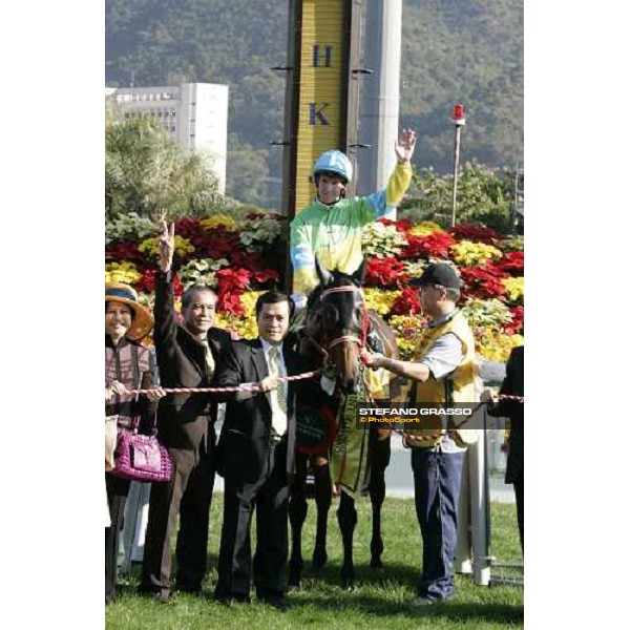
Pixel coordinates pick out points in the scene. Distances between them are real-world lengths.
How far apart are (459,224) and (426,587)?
2.25 meters

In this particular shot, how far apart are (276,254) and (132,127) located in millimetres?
1047

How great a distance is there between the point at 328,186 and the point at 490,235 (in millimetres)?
992

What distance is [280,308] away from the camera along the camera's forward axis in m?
14.2

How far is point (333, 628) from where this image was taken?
13710 mm

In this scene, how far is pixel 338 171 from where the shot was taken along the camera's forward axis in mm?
15031

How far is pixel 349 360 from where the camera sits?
13.9 metres

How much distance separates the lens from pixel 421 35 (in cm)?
1532

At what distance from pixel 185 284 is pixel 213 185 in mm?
526

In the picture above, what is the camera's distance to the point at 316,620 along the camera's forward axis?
1389 centimetres

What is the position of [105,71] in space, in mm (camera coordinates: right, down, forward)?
(-961, -1115, 14656)

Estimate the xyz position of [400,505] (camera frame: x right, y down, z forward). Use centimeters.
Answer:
(44, 97, 1632)

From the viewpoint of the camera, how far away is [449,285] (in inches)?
570

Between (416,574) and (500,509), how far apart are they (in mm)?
1816

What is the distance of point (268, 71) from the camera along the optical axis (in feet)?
50.8

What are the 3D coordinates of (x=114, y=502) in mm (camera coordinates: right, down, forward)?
(-887, 831, 14168)

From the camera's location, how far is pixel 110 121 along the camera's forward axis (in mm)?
15181

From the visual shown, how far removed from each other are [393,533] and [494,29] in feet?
8.52
